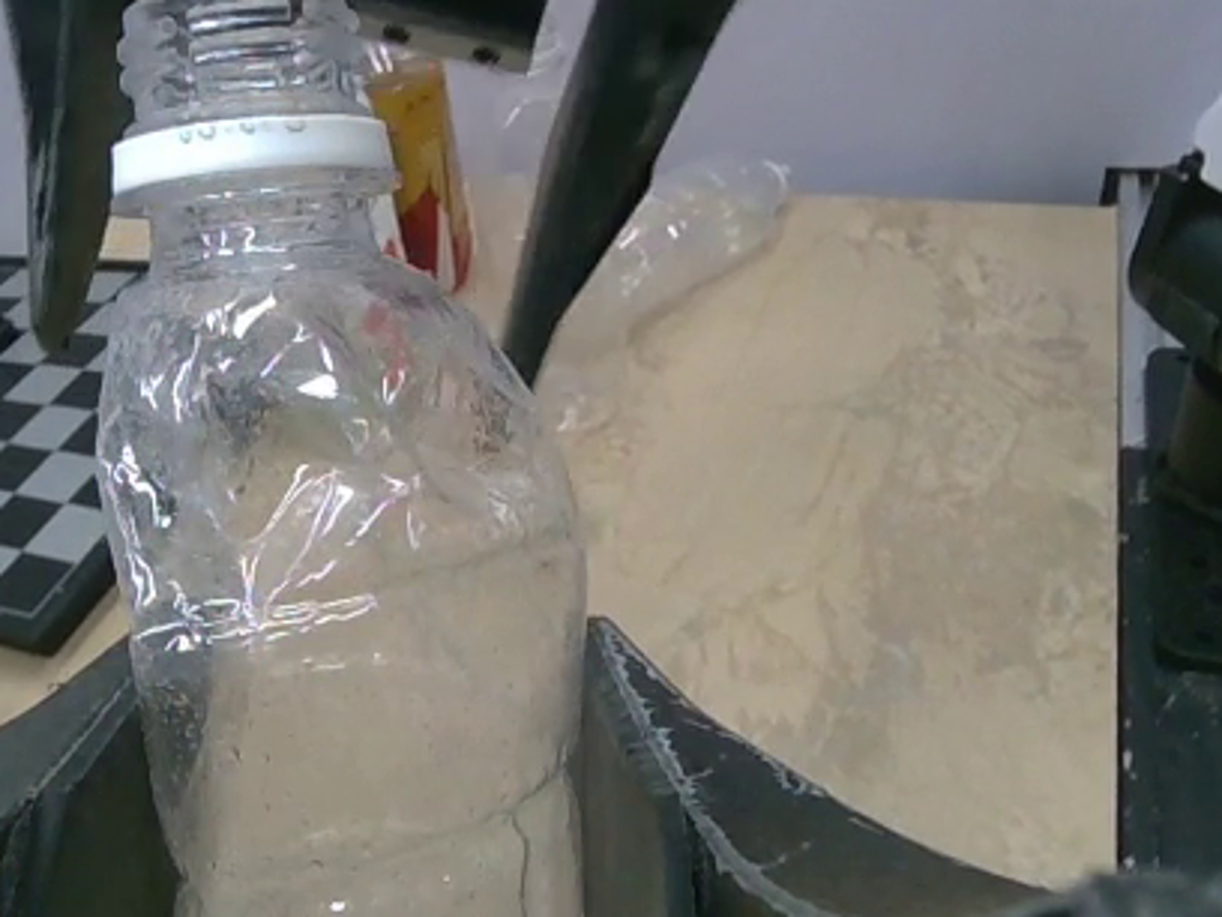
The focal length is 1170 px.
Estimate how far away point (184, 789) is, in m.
0.110
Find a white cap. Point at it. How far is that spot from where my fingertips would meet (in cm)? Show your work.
Where the fingertips would meet: at (382, 646), depth ≈ 14.8 cm
White cap: at (271, 142), depth ≈ 11.8 cm
Forward = object depth - fingertip depth = 11.8 - 14.8 = -3.0 cm
Right of the fingertips ≈ -1.0 cm
Down from the fingertips ≈ -5.6 cm
Total distance = √(forward² + right² + down²) = √((-3.0)² + (-1.0)² + (-5.6)²) = 6.4 cm
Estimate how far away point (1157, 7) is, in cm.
63.8
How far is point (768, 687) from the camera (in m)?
0.459
